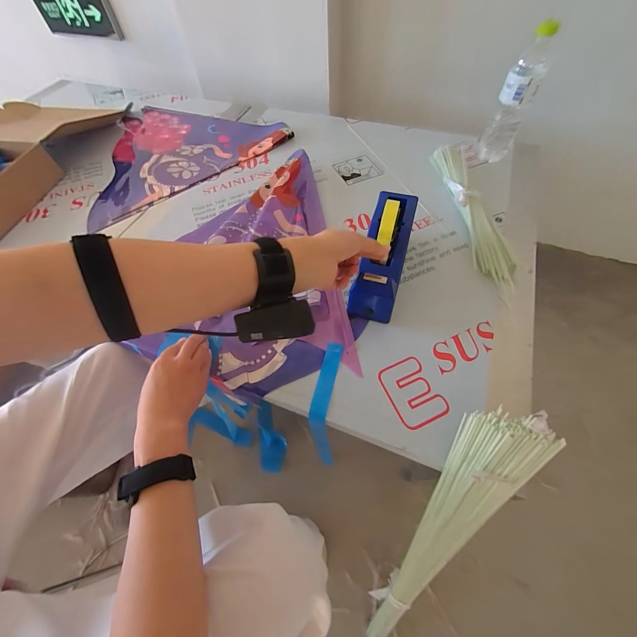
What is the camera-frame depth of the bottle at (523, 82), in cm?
59.3
